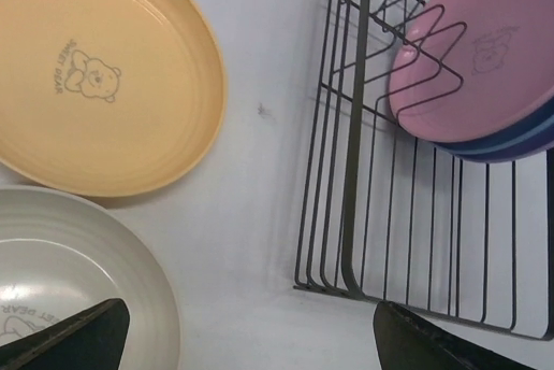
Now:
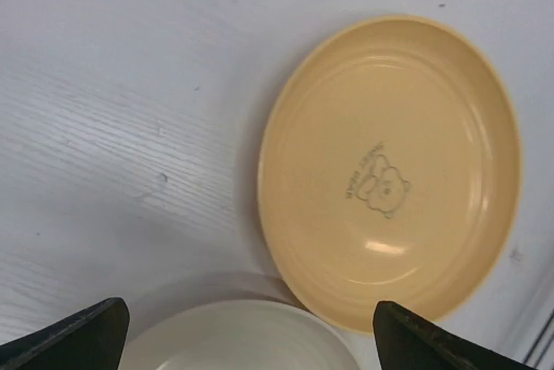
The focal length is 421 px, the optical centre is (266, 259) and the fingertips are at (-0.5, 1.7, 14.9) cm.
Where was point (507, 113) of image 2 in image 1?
out of view
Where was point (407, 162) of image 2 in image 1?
[107, 52]
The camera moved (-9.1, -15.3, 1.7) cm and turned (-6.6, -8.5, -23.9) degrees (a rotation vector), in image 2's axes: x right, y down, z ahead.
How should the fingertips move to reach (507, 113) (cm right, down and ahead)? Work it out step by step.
Match in image 1: out of view, so can't triangulate
Depth ≈ 28.8 cm
Right of the camera ≈ 16.7 cm
Down from the camera ≈ -10.1 cm
From the fingertips = (right, down, depth) - fingertips = (16.7, -10.1, 28.8) - (-0.5, 1.7, 14.9) = (17.2, -11.8, 13.9) cm
Between the fingers? no
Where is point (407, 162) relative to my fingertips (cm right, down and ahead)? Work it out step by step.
Match in image 1: (107, 52)
Lens distortion: small
Corrected for the turn = (107, 52) rotated by (6.6, 8.5, 23.9) degrees = (275, -41)
Parallax in y = -41 - 162 = -203 px
Pixels from centre = -41 - 259 = -300 px
Depth = (focal length * move down - pixels from centre * move ahead) / parallax = (421 * (-15.3) - (-300) * 1.7) / (-203) = (-6441.3 - (-510)) / (-203) = -5931.3 / (-203) = 29.2 cm
Right of the camera = (x - centre x) * depth / focal length = (407 - 266) * 29.2 / 421 = 9.8 cm
Down from the camera = (y - centre y) * depth / focal length = (162 - 259) * 29.2 / 421 = -6.7 cm
From the fingertips = (right, down, depth) - fingertips = (9.8, -6.7, 29.2) - (-0.5, 1.7, 14.9) = (10.3, -8.4, 14.3) cm
Between the fingers? no
